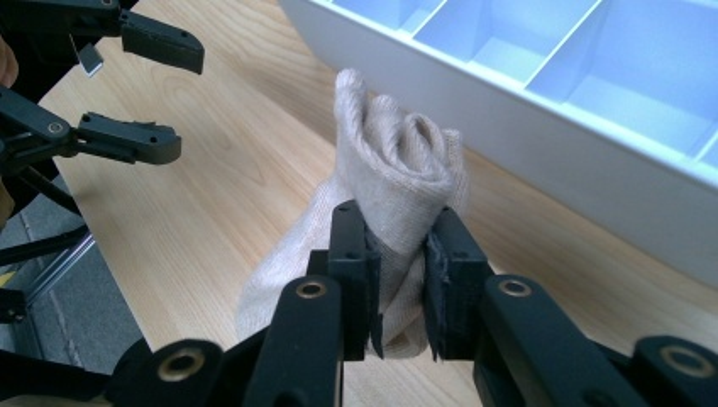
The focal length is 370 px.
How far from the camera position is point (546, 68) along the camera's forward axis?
0.498ft

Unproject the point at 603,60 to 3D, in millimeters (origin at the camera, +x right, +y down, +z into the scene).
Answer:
(124, -72, 184)

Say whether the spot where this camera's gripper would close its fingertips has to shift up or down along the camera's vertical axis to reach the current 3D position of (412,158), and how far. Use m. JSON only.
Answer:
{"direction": "up", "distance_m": 0.017}

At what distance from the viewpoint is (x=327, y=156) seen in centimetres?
24.0

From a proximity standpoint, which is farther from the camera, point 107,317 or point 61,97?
point 107,317

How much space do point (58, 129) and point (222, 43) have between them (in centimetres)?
20.5

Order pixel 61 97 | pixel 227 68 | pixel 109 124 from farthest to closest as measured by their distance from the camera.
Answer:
pixel 61 97, pixel 227 68, pixel 109 124

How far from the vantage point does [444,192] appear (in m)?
0.083

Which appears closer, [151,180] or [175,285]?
[175,285]

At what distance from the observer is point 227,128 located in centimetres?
28.3

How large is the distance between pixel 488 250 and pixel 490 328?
0.127 meters

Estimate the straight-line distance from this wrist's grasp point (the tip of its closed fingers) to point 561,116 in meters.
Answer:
0.064

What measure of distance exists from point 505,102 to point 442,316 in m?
0.089

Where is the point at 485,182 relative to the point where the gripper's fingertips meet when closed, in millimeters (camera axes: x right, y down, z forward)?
(60, -18, 87)

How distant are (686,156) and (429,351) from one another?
5.83 inches

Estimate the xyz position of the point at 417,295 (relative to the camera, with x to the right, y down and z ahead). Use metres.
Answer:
(0.015, 0.023, 0.092)

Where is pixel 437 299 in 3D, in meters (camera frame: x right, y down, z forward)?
(0.017, 0.020, 0.078)

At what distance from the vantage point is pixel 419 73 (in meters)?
0.163

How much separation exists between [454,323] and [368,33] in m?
0.135

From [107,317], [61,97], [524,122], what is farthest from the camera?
[107,317]

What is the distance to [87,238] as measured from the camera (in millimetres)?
1348

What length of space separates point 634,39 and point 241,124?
242 millimetres

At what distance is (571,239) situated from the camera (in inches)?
6.86

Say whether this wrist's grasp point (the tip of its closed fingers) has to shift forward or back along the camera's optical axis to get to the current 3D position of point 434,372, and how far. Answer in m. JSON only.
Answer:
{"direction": "forward", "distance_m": 0.060}

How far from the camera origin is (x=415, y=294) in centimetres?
9.1

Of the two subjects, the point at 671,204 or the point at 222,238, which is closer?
the point at 671,204

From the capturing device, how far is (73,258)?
1.335 metres
